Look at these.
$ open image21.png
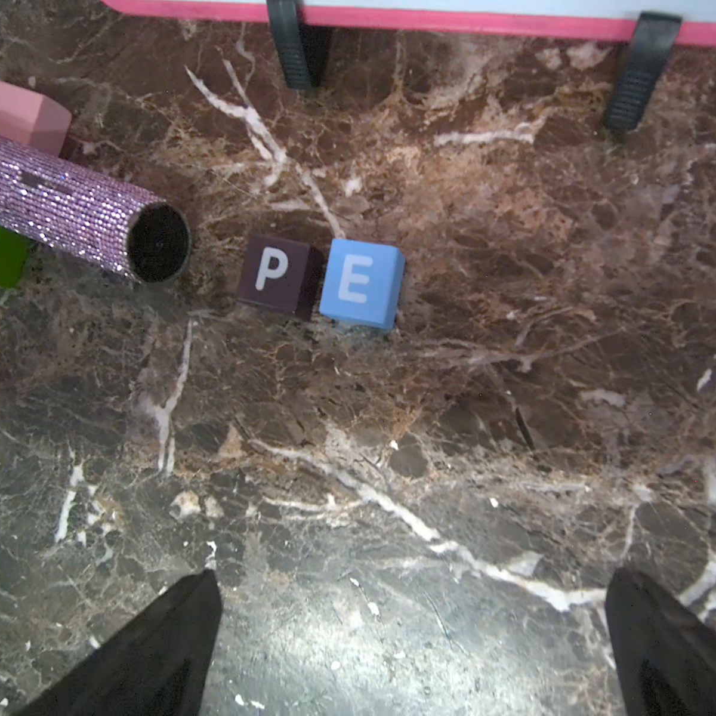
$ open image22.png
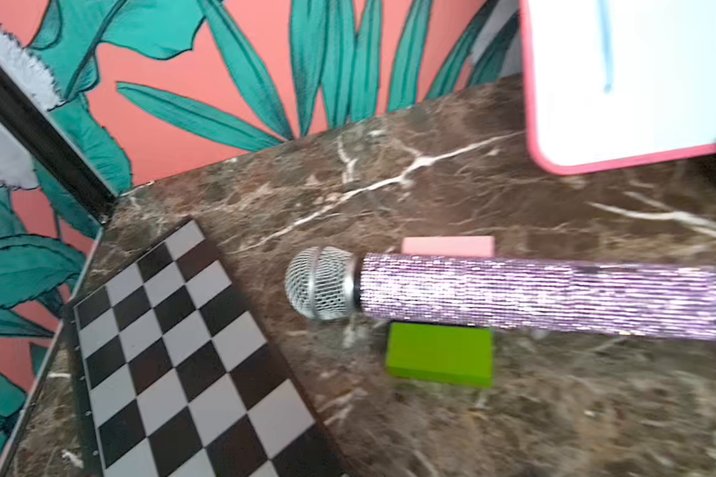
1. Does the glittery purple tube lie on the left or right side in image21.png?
Left.
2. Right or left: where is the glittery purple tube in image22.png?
Right.
